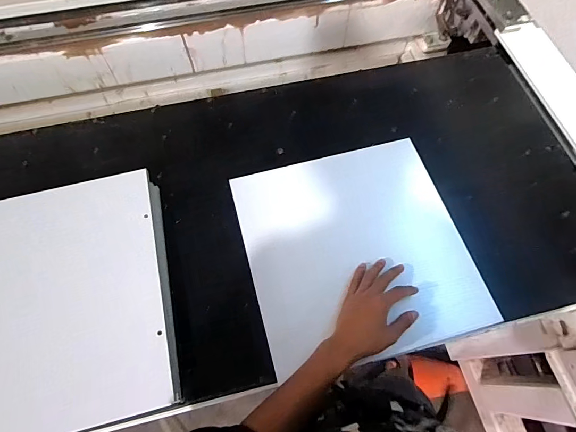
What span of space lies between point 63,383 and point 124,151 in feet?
3.627

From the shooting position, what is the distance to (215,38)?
94.2 cm

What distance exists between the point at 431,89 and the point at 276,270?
53.5 centimetres

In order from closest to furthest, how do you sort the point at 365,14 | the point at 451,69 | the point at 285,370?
1. the point at 285,370
2. the point at 451,69
3. the point at 365,14

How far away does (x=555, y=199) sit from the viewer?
0.675m

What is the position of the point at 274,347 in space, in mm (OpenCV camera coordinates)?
(-21, 211, 562)

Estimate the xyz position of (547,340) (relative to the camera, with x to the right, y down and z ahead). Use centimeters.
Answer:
(61.7, 29.7, 83.5)

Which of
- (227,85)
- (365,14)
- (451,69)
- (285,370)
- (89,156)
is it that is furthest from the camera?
(227,85)

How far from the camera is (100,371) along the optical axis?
1472 millimetres

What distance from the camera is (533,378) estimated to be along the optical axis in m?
1.152

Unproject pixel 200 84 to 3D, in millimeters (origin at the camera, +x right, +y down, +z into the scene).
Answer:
(-278, -418, 1106)

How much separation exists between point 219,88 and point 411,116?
0.622 m

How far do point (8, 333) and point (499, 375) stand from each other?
151.8 centimetres

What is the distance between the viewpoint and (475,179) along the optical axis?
69.7 cm

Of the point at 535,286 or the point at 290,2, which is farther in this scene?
the point at 290,2

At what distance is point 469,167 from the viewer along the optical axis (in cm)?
70.8

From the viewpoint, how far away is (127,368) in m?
1.598

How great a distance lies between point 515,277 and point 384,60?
0.870 meters

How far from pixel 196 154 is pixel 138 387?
1.366m

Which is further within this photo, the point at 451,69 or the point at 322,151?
the point at 451,69

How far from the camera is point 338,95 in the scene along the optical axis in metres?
0.762

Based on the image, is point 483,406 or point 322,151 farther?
point 483,406

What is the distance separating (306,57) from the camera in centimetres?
113.9
